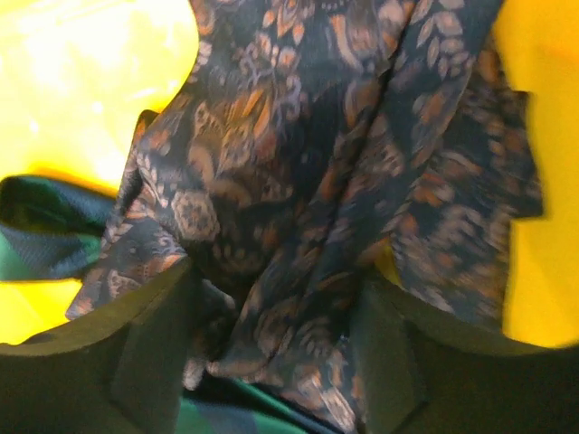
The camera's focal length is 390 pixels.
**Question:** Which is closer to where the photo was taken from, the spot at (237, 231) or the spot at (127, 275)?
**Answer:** The spot at (237, 231), it seems.

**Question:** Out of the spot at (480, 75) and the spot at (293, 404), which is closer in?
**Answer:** Looks like the spot at (480, 75).

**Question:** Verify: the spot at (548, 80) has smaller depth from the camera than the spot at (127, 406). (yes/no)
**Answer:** No

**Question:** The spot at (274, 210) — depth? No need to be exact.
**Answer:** Its depth is about 0.11 metres.

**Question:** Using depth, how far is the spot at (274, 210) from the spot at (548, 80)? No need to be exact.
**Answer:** I'd say 0.08 metres.

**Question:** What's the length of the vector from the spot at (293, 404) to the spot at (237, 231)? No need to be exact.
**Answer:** Somewhere around 0.12 metres.

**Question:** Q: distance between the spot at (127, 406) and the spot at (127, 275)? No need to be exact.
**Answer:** Close to 0.08 metres.

